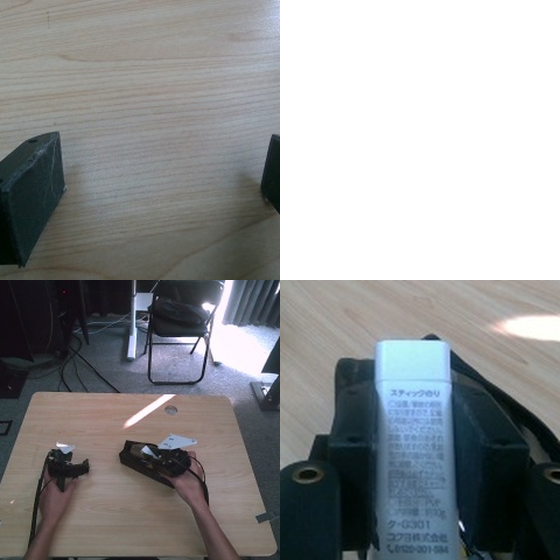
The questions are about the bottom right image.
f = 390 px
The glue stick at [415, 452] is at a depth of 9.5 cm.
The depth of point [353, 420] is 8.3 cm.
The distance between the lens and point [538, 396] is 28.2 cm.
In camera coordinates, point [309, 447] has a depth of 23.9 cm.
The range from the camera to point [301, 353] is 28.6 cm.
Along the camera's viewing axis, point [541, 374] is 29.4 cm out.
